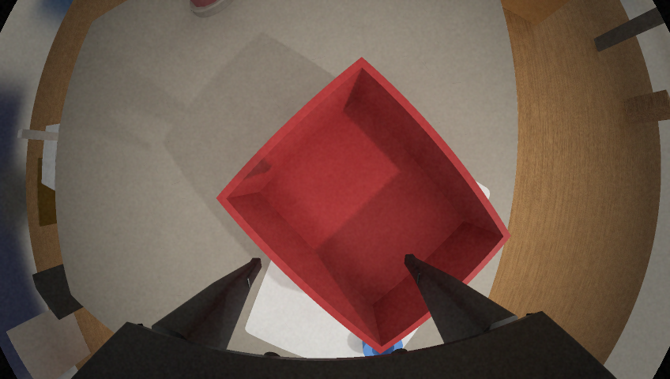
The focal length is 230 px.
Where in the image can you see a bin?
(363,205)

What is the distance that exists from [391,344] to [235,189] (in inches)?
8.34

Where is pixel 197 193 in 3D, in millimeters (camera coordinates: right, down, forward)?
(-190, 6, 279)

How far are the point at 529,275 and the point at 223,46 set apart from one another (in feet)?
5.034

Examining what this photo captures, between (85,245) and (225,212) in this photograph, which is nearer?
(225,212)

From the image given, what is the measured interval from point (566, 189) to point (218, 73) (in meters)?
1.616

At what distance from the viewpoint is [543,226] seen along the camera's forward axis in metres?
0.863

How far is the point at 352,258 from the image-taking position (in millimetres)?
273

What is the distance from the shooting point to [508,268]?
0.882 meters

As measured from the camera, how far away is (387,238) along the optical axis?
0.886 ft

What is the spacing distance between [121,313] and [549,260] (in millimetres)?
1817

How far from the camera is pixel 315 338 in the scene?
0.936 ft

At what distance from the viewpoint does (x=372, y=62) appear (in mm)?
261

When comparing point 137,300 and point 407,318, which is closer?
point 407,318

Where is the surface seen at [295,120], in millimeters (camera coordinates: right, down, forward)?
(-33, -56, 180)

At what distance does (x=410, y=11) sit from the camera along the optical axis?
0.831 feet

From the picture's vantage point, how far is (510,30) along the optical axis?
802 millimetres
